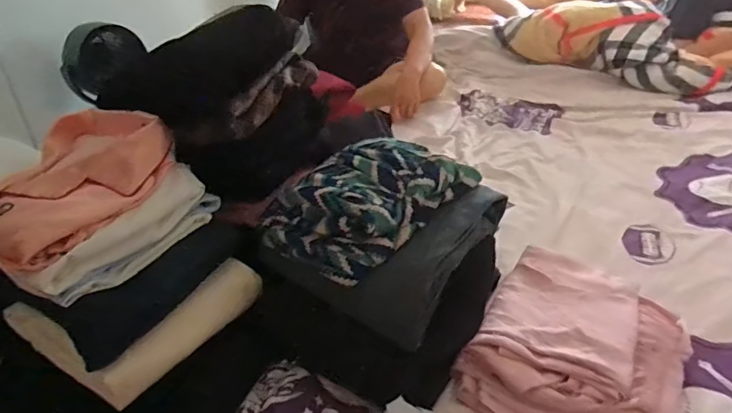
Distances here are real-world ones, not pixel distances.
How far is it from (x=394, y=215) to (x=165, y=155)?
291 mm

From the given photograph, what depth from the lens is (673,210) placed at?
0.933 meters

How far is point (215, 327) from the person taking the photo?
0.613 m

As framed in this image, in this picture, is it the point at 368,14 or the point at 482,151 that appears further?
the point at 368,14

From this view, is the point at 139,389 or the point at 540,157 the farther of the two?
the point at 540,157

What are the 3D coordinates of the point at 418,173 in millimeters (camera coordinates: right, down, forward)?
(68, -43, 647)

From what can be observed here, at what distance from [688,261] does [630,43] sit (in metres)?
0.760

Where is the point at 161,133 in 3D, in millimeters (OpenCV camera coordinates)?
(-253, -90, 591)

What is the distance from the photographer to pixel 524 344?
0.616 m

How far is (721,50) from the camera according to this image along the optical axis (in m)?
1.358

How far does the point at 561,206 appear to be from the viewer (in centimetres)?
96.9

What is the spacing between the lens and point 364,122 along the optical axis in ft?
3.114

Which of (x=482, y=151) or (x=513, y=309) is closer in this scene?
(x=513, y=309)

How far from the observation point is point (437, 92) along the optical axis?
142.1 centimetres

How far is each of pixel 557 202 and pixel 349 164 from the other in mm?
495

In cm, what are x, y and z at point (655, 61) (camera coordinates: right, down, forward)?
(76.3, -38.4, 133.1)

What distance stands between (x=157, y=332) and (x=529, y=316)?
1.507 ft

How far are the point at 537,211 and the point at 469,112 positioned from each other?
18.54 inches

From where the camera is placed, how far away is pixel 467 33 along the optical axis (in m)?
1.608

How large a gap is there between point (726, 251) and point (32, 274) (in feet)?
3.262

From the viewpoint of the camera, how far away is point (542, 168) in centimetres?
109.0

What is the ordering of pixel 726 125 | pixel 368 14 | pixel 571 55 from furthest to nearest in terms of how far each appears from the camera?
pixel 368 14 > pixel 571 55 > pixel 726 125

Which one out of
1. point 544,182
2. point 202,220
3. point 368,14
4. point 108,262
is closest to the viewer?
point 108,262
